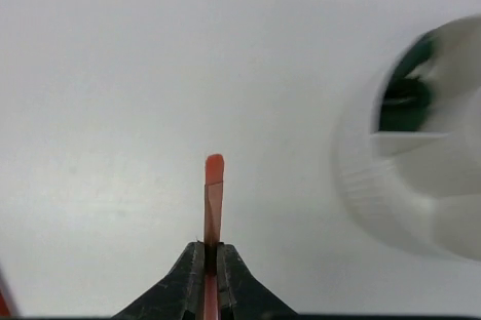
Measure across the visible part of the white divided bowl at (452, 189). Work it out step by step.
True size: about 13.0 cm
Edges: (438, 28), (438, 252)
Size in the image = 252 - 28 = 224 px
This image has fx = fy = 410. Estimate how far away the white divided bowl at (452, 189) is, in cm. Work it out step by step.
Distance from the camera = focal length * true size / size in the image = 410 * 13.0 / 224 = 23.8 cm
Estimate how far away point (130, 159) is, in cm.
31.8
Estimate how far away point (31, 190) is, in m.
0.316
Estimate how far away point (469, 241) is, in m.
0.246
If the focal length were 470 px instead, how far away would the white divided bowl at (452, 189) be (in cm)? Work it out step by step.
Distance from the camera = focal length * true size / size in the image = 470 * 13.0 / 224 = 27.3 cm
